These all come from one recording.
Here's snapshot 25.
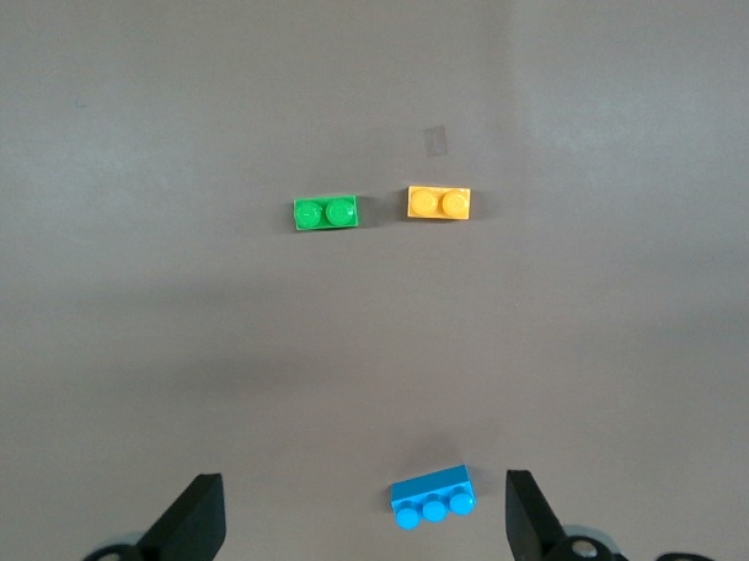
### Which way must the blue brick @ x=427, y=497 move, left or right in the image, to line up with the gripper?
left

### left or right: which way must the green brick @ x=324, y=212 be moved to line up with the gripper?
right

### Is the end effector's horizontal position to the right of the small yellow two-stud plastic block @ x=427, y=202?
nope

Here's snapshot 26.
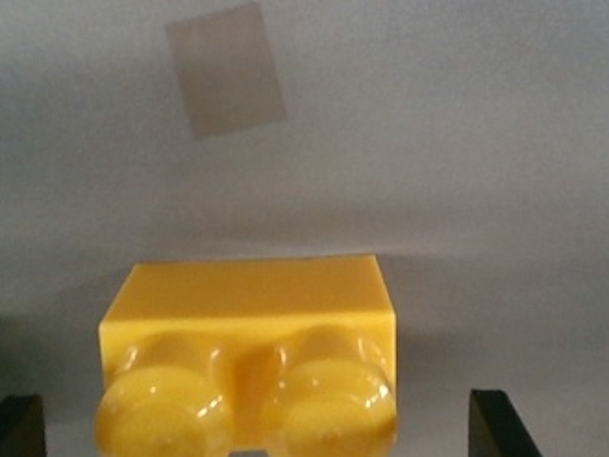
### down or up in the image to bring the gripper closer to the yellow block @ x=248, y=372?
up

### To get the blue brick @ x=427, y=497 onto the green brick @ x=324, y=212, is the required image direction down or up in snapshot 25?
up

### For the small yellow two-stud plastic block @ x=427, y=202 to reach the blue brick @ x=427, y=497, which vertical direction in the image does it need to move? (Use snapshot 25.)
down

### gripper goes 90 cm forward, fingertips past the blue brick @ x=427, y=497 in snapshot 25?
yep

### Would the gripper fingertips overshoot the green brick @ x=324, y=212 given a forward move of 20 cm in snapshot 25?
nope

